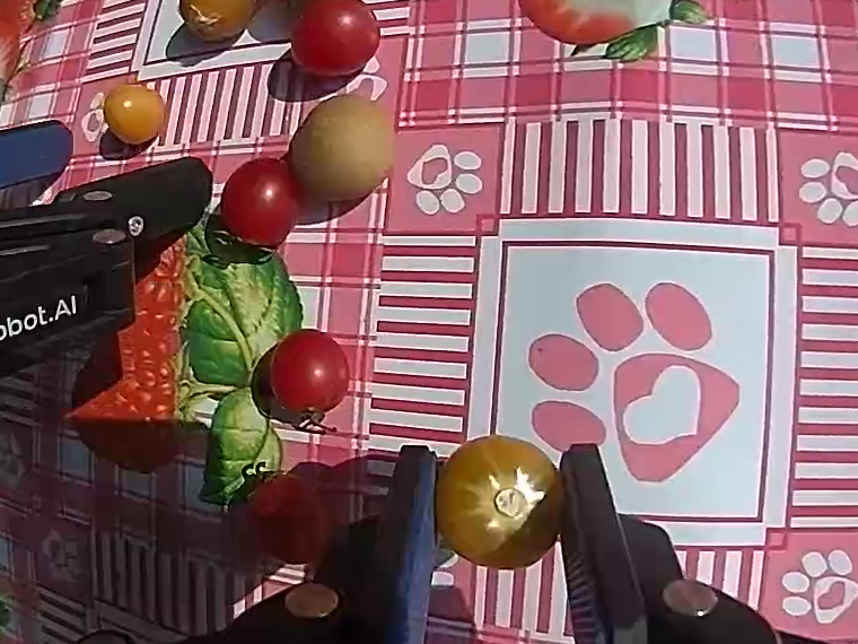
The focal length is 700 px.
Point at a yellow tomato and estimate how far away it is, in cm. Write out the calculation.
Position in the image: (501, 503)
Endpoints: (499, 436), (499, 567)
Size in the image = 567 - 436 = 131 px
Actual size ~ 2.3 cm
Distance from the camera = focal length * actual size / size in the image = 700 * 2.3 / 131 = 12.3 cm
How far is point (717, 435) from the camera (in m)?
0.151
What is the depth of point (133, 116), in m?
0.187
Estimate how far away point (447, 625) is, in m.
0.160
